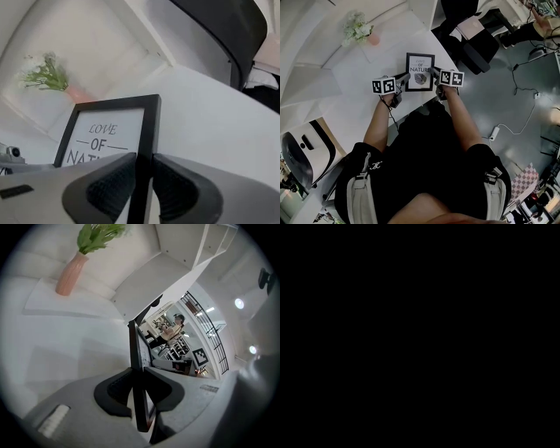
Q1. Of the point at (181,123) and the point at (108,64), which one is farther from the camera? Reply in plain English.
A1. The point at (108,64) is deeper.

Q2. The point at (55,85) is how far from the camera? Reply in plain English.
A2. Maybe 34.2 centimeters.

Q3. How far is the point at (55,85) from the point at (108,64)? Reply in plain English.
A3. 22.6 centimeters

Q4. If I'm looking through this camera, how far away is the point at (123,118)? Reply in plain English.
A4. Depth: 13.2 centimeters.

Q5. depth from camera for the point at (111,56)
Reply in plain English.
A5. Somewhere near 45.7 centimeters.

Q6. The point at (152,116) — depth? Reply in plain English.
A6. 11.9 centimeters.

